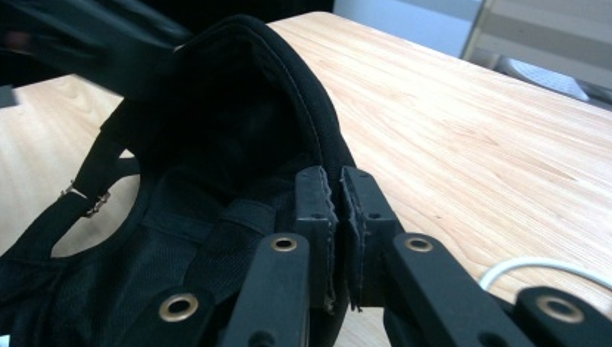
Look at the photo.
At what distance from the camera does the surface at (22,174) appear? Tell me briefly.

About 10.1in.

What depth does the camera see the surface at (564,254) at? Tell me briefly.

Roughly 9.2in from the viewpoint.

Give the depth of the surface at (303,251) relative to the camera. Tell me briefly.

Around 2.6in.

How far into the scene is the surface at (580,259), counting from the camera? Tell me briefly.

Estimated at 9.1in.

